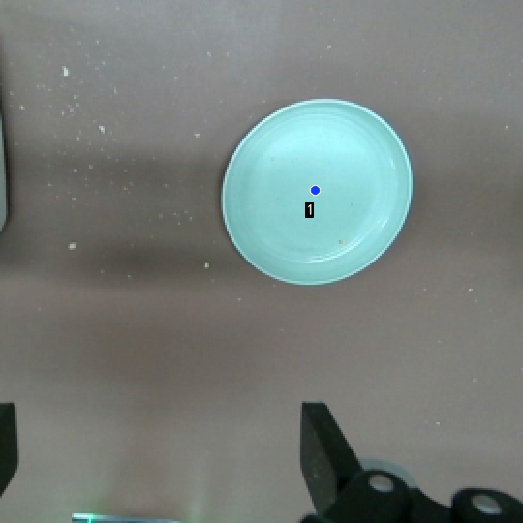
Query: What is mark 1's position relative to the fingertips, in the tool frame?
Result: 14.5 cm right; 7.3 cm up; 36.4 cm forward
